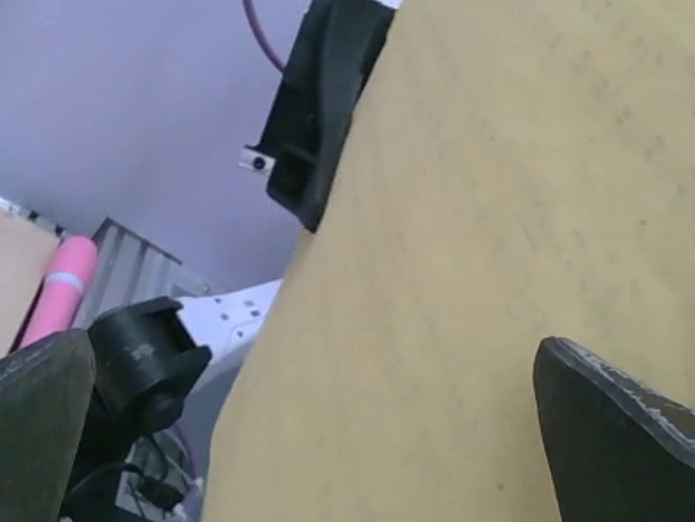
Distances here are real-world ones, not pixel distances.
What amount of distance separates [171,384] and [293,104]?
269mm

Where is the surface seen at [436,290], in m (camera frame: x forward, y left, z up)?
(0.197, -0.023, -0.007)

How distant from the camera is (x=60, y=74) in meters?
0.748

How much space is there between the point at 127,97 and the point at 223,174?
0.427ft

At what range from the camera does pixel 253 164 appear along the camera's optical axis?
36.5 centimetres

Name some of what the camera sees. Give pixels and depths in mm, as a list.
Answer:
- pink microphone [55,290]: 700 mm

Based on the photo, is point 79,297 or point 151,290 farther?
point 151,290

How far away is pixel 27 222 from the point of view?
2.527 ft

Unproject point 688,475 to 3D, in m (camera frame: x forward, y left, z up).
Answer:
(0.083, -0.037, -0.023)

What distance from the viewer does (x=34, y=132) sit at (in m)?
0.782

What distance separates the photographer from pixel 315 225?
0.957 ft

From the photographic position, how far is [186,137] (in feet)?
2.611

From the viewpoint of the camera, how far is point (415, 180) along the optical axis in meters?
0.222

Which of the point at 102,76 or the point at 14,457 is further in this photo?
the point at 102,76

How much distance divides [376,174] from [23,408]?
15.3 cm

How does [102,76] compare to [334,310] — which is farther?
[102,76]

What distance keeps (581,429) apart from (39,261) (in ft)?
2.329

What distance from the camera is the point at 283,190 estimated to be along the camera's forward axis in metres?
0.338
